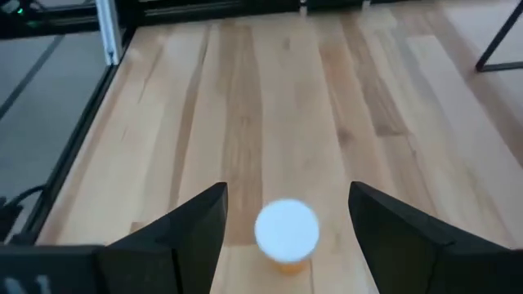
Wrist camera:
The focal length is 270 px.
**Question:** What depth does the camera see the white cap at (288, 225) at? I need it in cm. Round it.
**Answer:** 19 centimetres

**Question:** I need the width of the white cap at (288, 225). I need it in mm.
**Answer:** 44 millimetres

